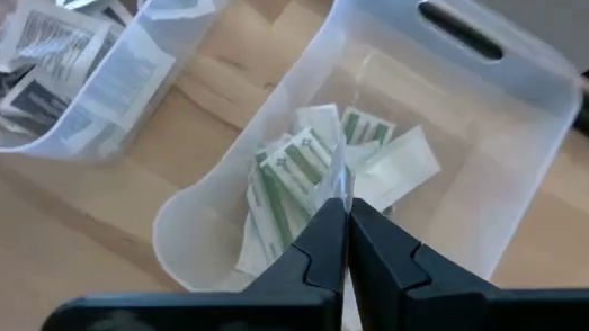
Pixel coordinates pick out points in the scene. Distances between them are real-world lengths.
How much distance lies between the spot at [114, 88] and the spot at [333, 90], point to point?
136 mm
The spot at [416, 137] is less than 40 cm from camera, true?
yes
